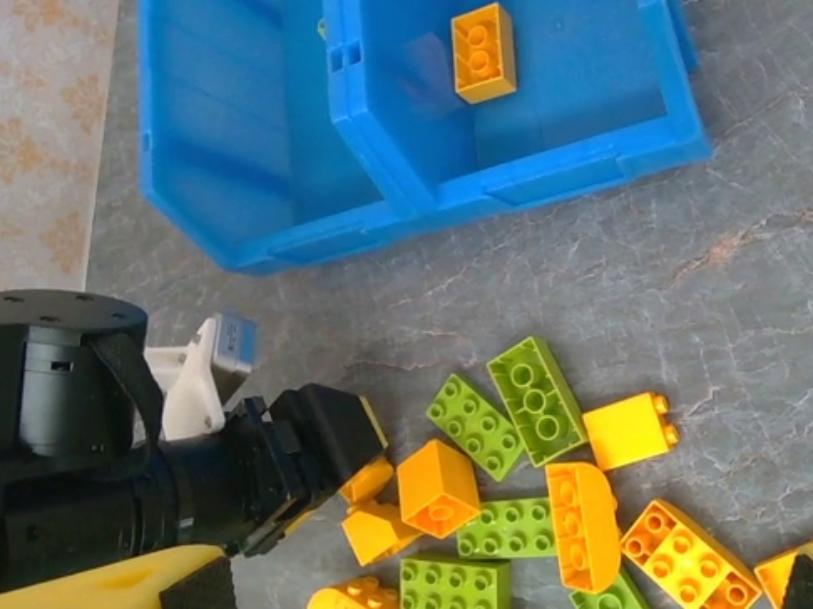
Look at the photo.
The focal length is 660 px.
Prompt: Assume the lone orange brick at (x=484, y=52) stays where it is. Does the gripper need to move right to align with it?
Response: No.

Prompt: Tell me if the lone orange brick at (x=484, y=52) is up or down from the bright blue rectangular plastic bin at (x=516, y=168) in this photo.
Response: up

